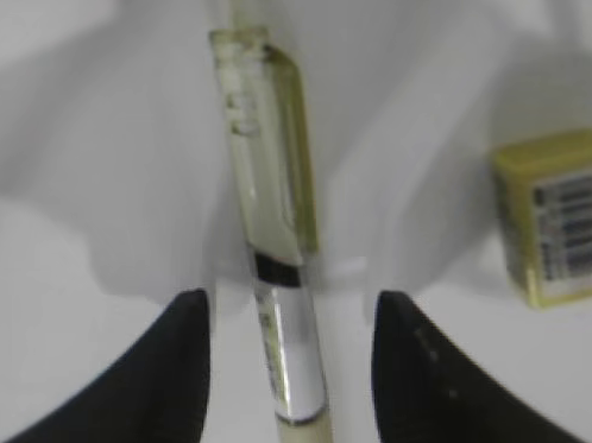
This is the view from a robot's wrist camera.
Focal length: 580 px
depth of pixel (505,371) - 14.0 centimetres
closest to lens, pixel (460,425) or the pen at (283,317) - pixel (460,425)
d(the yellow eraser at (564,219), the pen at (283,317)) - 5.9 centimetres
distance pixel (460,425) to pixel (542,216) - 5.5 centimetres
